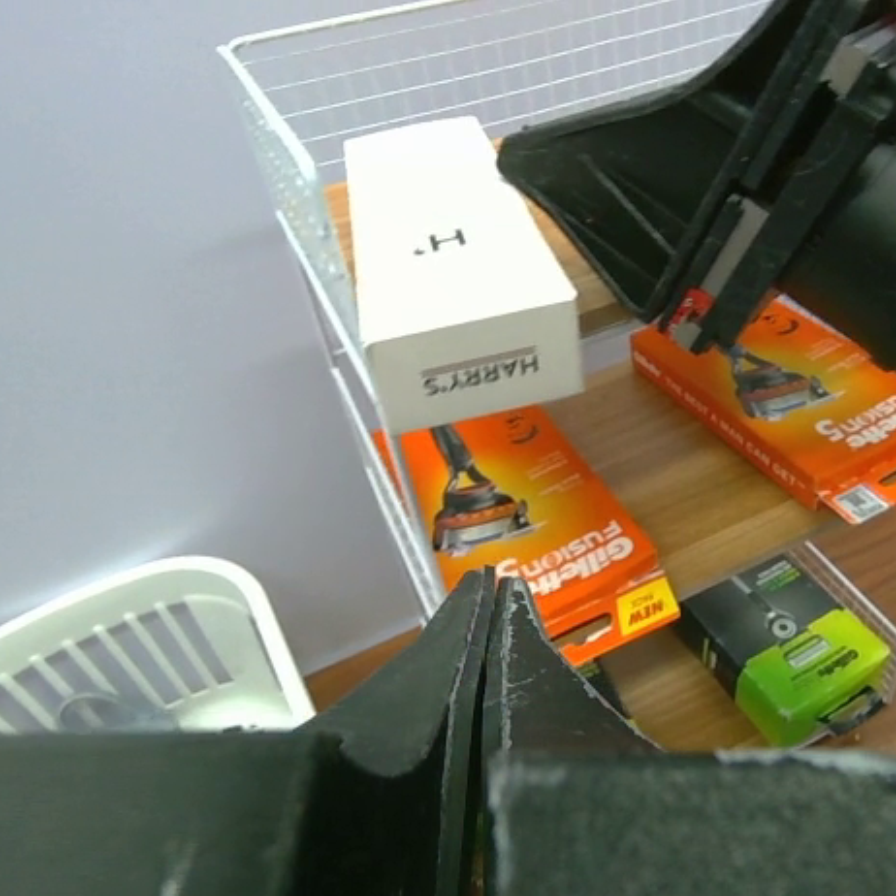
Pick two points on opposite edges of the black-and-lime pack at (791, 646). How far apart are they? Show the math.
Real size ~ 10.4 cm
Edges: (733, 695), (840, 606)
Apparent size = sqrt((840 - 733)**2 + (695 - 606)**2) = 139 px
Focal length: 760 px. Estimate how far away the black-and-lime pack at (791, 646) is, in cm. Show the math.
Depth = focal length * real size / apparent size = 760 * 10.4 / 139 = 56.9 cm
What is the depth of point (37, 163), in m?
0.387
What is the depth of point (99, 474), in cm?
49.1
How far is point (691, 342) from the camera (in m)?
0.216
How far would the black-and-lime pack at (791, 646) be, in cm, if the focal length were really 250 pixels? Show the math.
Depth = focal length * real size / apparent size = 250 * 10.4 / 139 = 18.7 cm
